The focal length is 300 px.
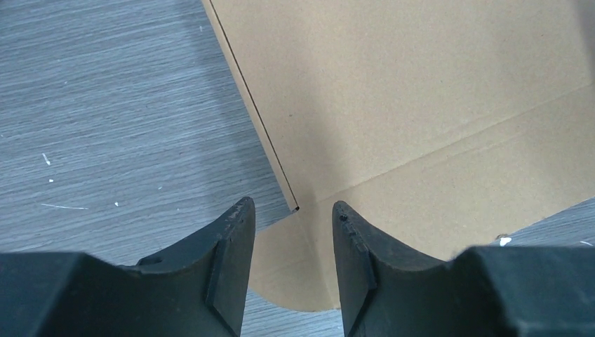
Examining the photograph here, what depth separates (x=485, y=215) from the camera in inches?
6.57

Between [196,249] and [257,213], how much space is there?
0.506 feet

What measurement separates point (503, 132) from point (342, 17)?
0.114 metres

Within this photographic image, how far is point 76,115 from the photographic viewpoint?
0.792ft

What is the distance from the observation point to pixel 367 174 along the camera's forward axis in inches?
6.69

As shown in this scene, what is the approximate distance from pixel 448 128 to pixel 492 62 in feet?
0.161

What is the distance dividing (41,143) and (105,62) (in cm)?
8.3

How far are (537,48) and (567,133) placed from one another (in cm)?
5.3

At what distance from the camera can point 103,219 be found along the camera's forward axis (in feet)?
0.779

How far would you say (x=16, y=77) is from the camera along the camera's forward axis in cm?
24.2

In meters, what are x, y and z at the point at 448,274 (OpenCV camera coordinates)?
(0.021, 0.014, 0.041)

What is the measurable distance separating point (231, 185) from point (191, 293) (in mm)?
181

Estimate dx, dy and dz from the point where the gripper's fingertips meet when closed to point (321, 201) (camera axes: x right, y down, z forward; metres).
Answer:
(0.016, 0.000, 0.019)

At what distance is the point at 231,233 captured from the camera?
9.9 centimetres

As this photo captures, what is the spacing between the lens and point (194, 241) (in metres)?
0.092

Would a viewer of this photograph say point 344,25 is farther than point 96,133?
No

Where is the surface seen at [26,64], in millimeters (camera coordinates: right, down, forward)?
(-219, -85, 243)

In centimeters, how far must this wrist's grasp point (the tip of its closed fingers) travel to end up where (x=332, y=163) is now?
3.7

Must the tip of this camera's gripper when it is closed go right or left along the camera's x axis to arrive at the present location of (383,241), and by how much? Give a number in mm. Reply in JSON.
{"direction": "right", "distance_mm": 29}

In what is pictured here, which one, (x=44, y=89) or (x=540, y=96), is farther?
(x=44, y=89)

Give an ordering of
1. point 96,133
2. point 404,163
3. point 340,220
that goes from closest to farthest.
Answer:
point 340,220 → point 404,163 → point 96,133

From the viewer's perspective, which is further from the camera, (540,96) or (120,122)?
(120,122)

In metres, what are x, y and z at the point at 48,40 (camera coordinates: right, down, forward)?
(-0.202, -0.106, 0.244)

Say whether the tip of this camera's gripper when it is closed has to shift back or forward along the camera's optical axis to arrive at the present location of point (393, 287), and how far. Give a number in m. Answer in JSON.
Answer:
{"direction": "back", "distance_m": 0.094}

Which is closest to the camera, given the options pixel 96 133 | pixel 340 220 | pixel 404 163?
pixel 340 220

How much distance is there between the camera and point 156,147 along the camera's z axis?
0.789 ft

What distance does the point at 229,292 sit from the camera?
0.093 m
